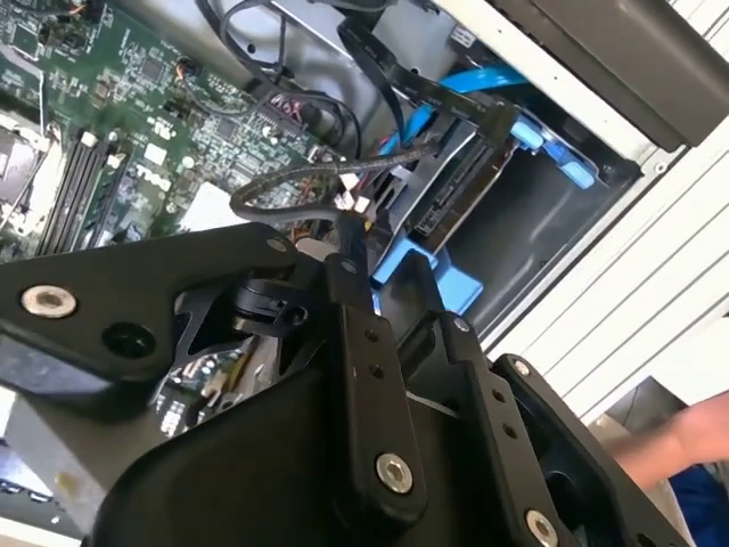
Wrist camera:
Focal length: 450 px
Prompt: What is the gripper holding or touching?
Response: The gripper seems to be holding the end of a dark cable.

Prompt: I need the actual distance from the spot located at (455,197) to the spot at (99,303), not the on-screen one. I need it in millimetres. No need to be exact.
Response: 170

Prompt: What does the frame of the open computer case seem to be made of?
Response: The frame of the case seems to be made of metal.

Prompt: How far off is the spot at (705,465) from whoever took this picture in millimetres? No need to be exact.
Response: 710

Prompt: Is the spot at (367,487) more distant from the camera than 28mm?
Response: Yep.

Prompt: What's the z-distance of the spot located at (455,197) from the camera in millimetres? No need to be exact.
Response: 212

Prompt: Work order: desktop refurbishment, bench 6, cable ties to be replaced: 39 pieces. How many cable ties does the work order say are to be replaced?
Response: 39 pieces

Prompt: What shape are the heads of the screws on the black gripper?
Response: The screw heads are round.

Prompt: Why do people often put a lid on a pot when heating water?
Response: A lid keeps the heat in, so the water boils sooner.

